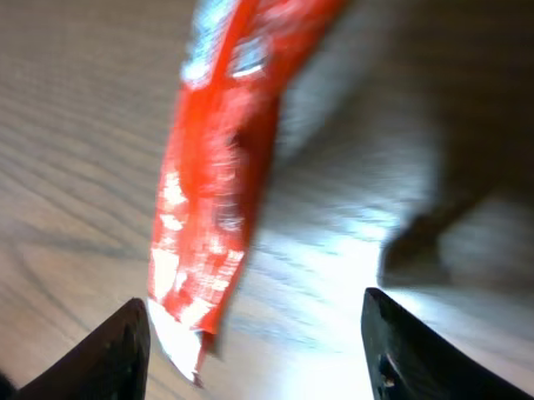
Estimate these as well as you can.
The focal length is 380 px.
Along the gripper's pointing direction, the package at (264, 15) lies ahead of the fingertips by 2.0cm.
